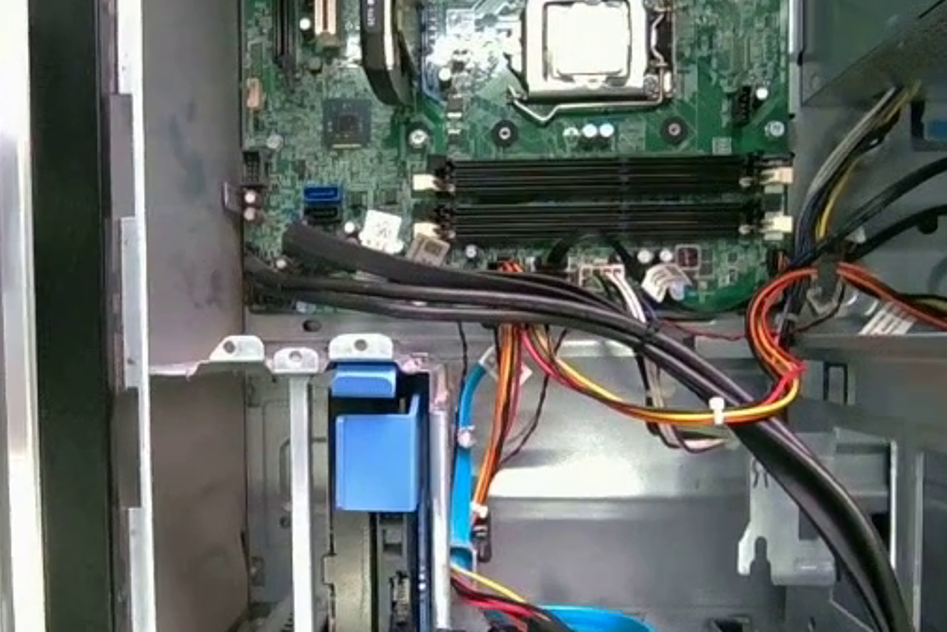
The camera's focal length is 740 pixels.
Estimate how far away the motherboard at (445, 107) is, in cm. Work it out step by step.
Physical size ≈ 24.5 cm
Endpoints: (245, 106), (789, 110)
Apparent size = √((789 − 245)² + (110 − 106)²) = 544 px
Distance = focal length × physical size / apparent size = 740 × 24.5 / 544 = 33.3 cm
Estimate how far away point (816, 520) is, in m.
0.23
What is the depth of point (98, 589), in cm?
19.1
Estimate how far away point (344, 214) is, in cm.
34.1
